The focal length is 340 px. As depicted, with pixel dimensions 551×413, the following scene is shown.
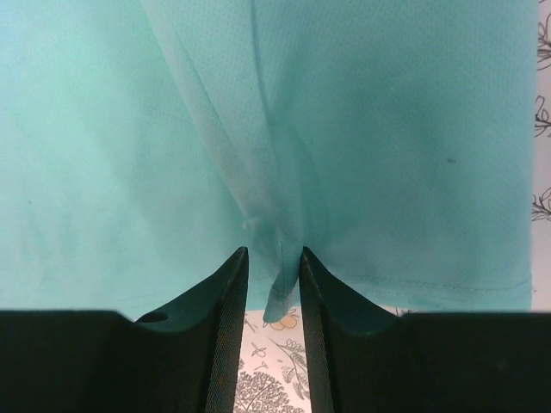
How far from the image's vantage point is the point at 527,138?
0.110 m

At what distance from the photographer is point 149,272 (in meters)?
0.187

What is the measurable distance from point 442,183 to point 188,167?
4.05 inches

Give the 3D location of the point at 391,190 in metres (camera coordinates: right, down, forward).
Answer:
(0.044, -0.008, 0.129)

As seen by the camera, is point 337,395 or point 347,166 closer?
point 337,395

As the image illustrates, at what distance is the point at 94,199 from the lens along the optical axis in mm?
171

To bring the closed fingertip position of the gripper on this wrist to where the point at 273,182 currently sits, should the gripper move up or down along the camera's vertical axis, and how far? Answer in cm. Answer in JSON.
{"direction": "up", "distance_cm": 3.0}

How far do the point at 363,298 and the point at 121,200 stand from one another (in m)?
0.129

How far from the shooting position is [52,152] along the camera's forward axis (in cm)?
16.2

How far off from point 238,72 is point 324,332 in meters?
0.091

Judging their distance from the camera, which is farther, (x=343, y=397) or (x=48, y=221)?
(x=48, y=221)

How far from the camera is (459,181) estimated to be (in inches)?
4.74

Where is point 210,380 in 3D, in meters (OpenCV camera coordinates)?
(-0.013, 0.033, 0.066)

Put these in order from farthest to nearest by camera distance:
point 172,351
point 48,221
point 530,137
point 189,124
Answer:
point 48,221
point 189,124
point 530,137
point 172,351

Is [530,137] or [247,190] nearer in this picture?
[530,137]

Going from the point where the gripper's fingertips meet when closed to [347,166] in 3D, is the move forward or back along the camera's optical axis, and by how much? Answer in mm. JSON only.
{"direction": "back", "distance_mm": 20}

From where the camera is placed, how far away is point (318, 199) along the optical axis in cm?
13.8

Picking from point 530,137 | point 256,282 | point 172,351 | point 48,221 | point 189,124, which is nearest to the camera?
point 172,351

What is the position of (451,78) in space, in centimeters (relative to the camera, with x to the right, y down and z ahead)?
(5.5, -4.2, 10.6)

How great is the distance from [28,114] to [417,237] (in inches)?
7.05

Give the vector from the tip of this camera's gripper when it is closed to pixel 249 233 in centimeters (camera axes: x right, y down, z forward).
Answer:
(-1.1, -0.8, 0.5)

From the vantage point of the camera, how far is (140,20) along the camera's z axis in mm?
121

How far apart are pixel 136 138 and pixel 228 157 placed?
4.3cm

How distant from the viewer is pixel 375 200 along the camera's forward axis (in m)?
0.132

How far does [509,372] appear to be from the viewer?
3.0 centimetres

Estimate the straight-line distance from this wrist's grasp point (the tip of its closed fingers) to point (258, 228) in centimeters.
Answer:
1.3

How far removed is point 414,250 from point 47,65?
169 mm
